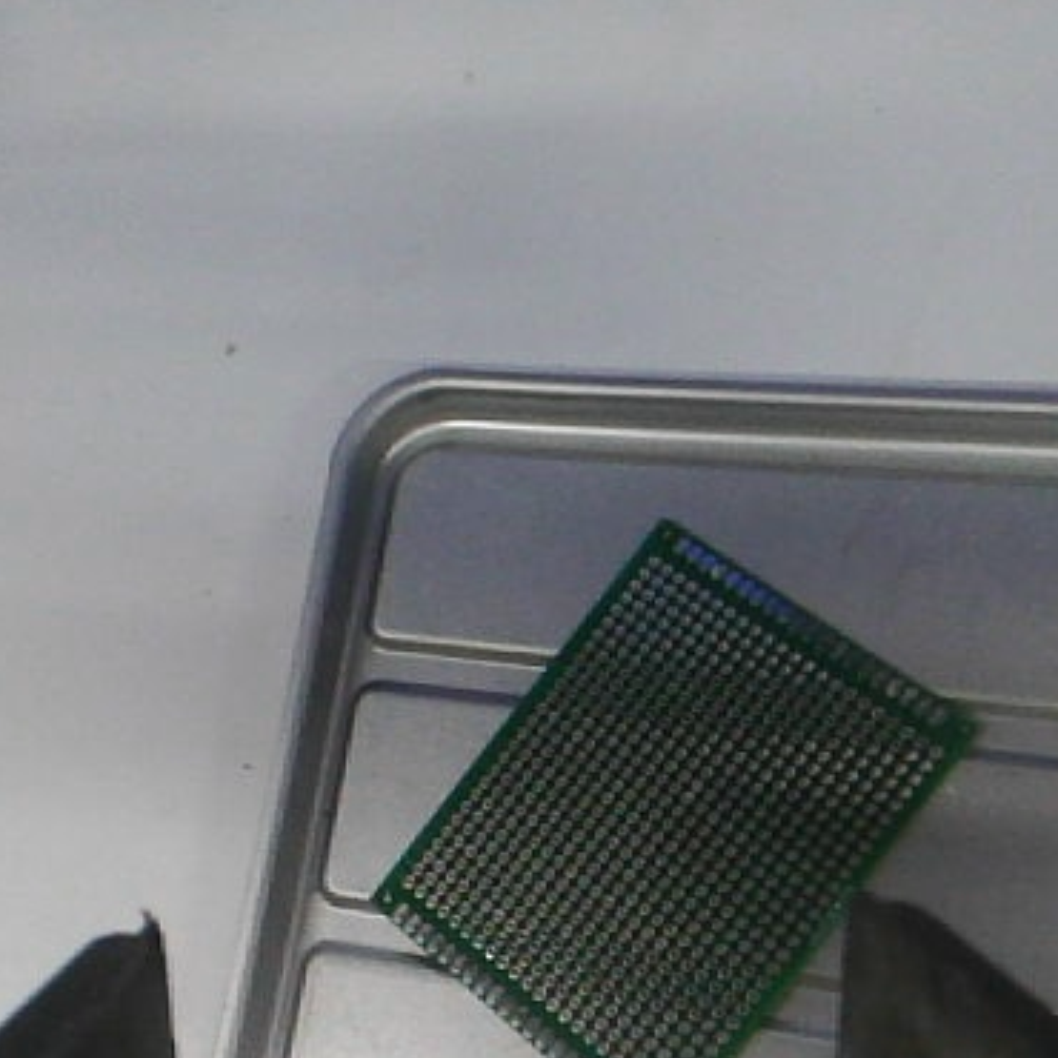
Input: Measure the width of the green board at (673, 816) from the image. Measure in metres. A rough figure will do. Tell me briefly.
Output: For the green board at (673, 816), the width is 0.08 metres.
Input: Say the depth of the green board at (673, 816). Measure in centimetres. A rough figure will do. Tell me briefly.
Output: The depth of the green board at (673, 816) is 22 centimetres.
